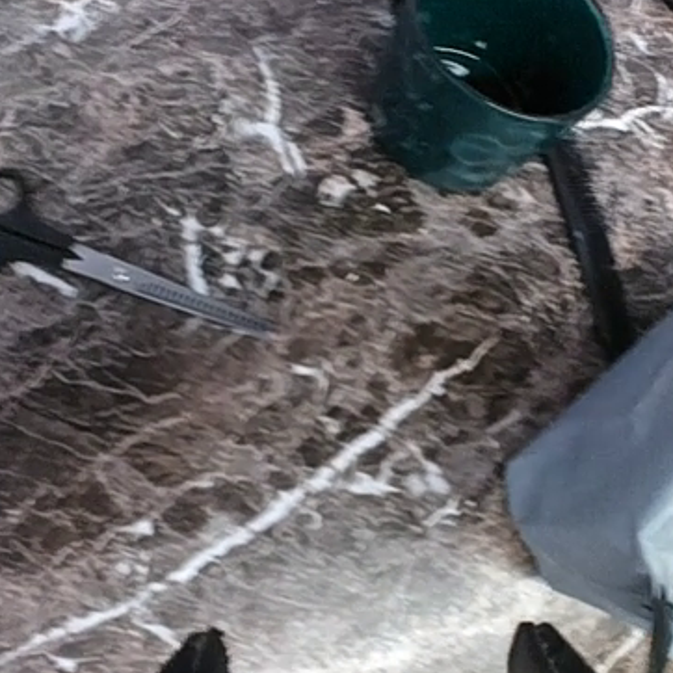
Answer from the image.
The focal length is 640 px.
[request] If this were one lens of a stereo pair, which would show the larger disparity between left and right images: the grey pouch or the green cup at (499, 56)? Answer in JSON.
[reply] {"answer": "the grey pouch"}
[request] Would sliding the green cup a little leftward in the image bring it nearer to the scissors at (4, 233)? Answer in JSON.
[reply] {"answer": "yes"}
[request] If a ripple spread out evenly in all directions from the camera, which object would it pass second, the grey pouch or the green cup? Answer in JSON.
[reply] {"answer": "the green cup"}
[request] Would telling the robot to swing its gripper rightward in the camera frame send it toward it or away from it, with respect to the scissors? Answer in JSON.
[reply] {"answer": "away from it"}
[request] To set a cup at the far left of the pair in the image, next to which object should it go, the grey pouch or the green cup? Answer in JSON.
[reply] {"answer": "the green cup"}
[request] Seen through the front of a slide of this image, which side holds the grey pouch, right or left? Answer in JSON.
[reply] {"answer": "right"}
